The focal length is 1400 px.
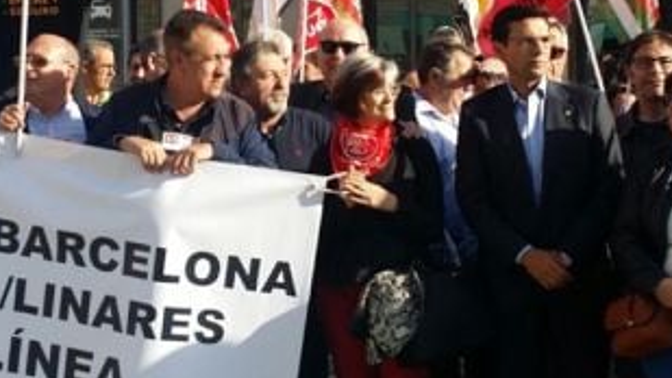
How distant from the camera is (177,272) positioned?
15.7 feet

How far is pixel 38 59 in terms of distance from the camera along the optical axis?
5267 millimetres

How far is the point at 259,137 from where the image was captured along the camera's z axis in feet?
16.5

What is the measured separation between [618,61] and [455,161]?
86.5 inches

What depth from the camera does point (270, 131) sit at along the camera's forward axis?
5.22 metres

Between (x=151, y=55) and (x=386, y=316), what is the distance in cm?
411

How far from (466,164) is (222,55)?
3.09ft

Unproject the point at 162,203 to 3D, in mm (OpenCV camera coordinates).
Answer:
(-592, 49, 4759)

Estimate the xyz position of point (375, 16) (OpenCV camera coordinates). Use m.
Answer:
(0.46, -2.05, 16.61)

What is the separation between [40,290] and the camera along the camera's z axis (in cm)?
489

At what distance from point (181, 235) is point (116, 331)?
1.31 feet

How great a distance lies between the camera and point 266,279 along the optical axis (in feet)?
15.8

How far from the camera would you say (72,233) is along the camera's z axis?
4850 mm

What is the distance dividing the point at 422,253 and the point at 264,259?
590 millimetres

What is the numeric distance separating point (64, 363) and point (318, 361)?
1.03 meters

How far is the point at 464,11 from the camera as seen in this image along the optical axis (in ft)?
33.2

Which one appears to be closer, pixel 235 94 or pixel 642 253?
pixel 642 253

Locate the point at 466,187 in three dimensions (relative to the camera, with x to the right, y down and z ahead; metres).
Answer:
(0.46, -0.01, 4.98)

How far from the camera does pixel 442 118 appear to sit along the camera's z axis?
607 cm

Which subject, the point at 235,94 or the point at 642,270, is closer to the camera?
the point at 642,270
